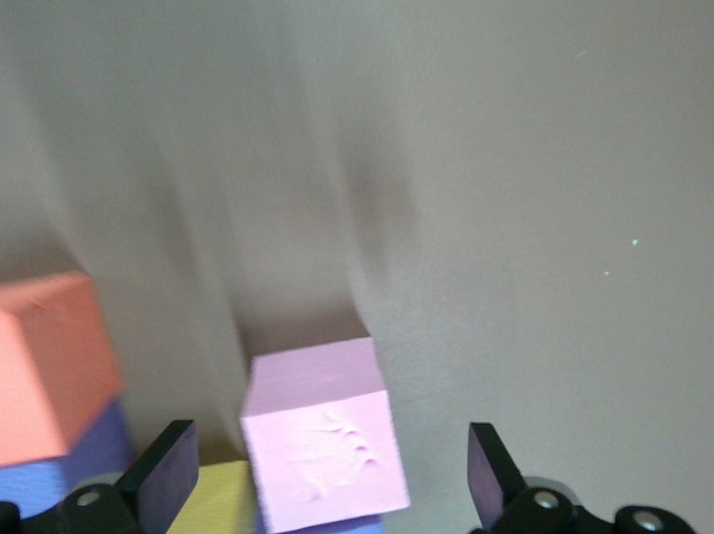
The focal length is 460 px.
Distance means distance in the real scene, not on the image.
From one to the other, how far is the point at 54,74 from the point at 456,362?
235 millimetres

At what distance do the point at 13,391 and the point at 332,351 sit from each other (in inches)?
5.07

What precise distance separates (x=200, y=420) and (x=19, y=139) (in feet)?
0.522

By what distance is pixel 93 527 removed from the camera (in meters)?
0.089

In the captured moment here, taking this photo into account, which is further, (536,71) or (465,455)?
(465,455)

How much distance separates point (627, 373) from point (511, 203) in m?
0.125

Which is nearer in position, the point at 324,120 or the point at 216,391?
the point at 324,120

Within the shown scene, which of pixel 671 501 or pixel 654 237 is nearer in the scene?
pixel 654 237

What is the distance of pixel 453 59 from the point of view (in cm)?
21.3

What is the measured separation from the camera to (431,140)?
221 millimetres

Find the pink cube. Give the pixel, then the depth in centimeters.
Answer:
(321,438), 17.1 centimeters

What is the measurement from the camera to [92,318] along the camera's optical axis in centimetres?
22.3

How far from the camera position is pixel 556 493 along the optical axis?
0.104 m

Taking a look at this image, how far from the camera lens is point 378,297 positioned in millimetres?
237

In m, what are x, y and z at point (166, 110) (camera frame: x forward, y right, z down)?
(0.208, -0.086, -0.070)

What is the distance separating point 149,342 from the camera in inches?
9.16

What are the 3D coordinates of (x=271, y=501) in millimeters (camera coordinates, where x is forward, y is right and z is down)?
(175, -33, 90)

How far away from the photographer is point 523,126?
223 mm
